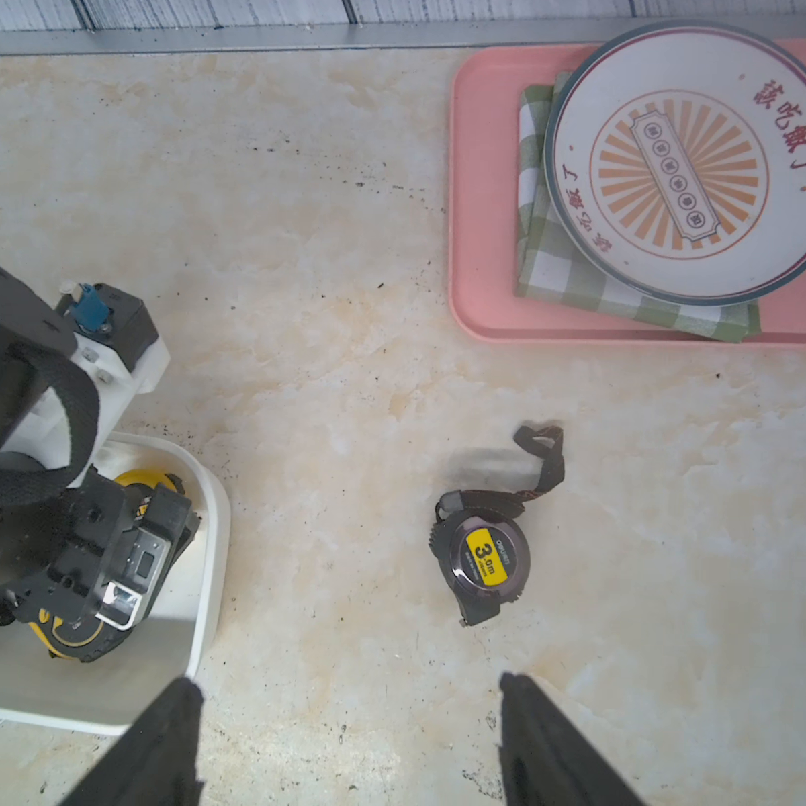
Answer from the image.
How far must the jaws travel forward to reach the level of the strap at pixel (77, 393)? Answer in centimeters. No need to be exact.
7 cm
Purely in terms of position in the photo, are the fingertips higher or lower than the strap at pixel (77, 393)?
lower
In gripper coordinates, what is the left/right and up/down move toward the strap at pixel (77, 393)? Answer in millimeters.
left 89 mm, then up 32 mm
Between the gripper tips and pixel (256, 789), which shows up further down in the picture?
pixel (256, 789)
